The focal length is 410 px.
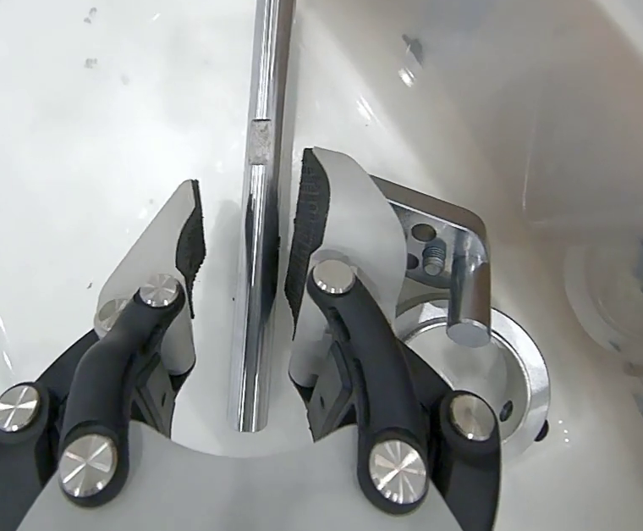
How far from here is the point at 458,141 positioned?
131mm

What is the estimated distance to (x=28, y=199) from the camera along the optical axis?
14.8cm

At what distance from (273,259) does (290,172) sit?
3.0cm

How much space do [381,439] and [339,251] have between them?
0.136 feet

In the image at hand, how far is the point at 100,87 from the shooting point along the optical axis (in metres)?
0.141

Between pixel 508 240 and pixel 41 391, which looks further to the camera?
pixel 508 240

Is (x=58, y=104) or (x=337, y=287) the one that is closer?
(x=337, y=287)

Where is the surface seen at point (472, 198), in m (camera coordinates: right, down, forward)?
(0.045, -0.020, 0.133)

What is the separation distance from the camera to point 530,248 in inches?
5.21

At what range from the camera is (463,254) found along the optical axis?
0.119m

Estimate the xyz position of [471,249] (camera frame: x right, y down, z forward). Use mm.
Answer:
(39, -4, 119)

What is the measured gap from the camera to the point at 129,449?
0.205 feet

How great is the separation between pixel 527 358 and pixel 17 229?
0.189m

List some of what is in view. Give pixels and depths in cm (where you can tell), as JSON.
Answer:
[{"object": "round metal ring", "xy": [502, 367]}, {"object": "shiny metal rod", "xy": [265, 114], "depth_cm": 12.9}, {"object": "metal bracket", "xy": [442, 240]}]

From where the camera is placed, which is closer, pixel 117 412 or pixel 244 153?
pixel 117 412

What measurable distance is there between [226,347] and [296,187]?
0.060 metres

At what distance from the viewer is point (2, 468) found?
0.062 m

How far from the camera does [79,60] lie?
14.1 centimetres
